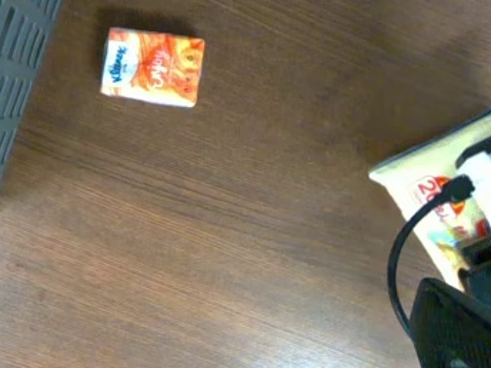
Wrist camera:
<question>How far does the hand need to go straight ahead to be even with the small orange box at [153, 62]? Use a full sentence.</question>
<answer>Projected onto the approach axis, the distance from the fingertips to the small orange box at [153, 62] comes to 10.9 in.</answer>
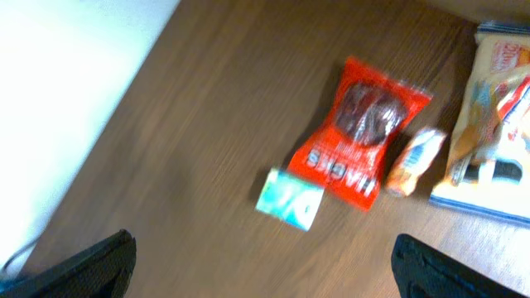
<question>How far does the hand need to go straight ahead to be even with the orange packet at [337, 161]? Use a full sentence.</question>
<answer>Projected onto the approach axis, the distance from the fingertips to the orange packet at [337, 161] comes to 8.8 in.</answer>
